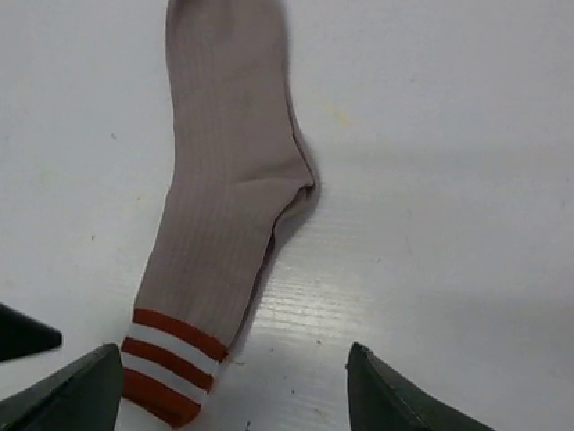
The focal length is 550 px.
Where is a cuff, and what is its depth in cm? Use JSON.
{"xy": [174, 359], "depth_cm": 32.7}
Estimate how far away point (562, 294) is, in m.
0.269
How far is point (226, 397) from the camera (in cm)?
32.1
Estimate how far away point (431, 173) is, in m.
0.303
